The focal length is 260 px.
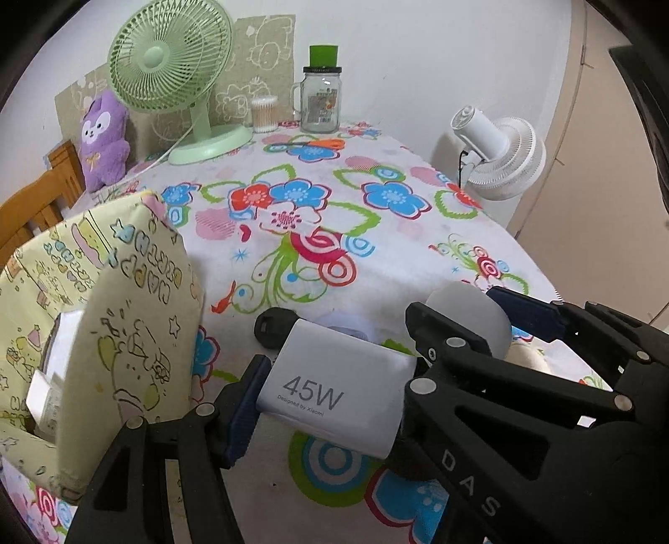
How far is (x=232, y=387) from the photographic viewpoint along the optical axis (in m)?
0.085

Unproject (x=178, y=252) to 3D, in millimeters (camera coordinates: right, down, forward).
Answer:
(-96, -25, 134)

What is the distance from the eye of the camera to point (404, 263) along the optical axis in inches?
8.41

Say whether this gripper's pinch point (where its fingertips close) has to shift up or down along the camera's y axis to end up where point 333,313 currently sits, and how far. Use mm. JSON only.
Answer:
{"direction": "up", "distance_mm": 20}

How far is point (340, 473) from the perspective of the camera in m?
0.115

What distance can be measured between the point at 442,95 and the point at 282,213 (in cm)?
66.6

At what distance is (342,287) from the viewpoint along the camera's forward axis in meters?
0.195

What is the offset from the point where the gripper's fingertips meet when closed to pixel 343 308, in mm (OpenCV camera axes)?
(5, -23, 53)

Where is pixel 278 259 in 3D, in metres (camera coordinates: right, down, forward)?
(-0.049, -0.028, 0.211)

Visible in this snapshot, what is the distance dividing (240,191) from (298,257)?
0.478 feet

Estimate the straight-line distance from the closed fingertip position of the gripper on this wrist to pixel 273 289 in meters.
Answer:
0.085

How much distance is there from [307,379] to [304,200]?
22.0cm

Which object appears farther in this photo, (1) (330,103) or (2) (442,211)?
(1) (330,103)

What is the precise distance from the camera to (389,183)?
306 mm

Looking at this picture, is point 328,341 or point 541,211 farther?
point 541,211

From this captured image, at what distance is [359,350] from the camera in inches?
4.08

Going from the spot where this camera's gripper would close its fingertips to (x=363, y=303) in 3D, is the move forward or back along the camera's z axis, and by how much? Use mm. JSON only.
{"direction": "forward", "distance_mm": 56}

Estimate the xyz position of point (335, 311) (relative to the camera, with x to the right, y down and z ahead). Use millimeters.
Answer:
(-1, 14, 181)

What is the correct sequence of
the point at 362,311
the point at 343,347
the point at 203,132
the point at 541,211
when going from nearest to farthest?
1. the point at 343,347
2. the point at 362,311
3. the point at 203,132
4. the point at 541,211

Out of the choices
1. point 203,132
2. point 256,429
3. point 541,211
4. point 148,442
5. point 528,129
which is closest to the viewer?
point 148,442

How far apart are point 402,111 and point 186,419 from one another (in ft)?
2.507

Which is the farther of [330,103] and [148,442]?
[330,103]

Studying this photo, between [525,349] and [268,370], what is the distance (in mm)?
184

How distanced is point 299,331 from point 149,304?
2.95 inches

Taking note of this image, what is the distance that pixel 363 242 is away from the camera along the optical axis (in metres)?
0.227

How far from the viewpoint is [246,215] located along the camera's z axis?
0.249 metres

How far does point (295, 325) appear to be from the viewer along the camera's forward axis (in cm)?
11.0
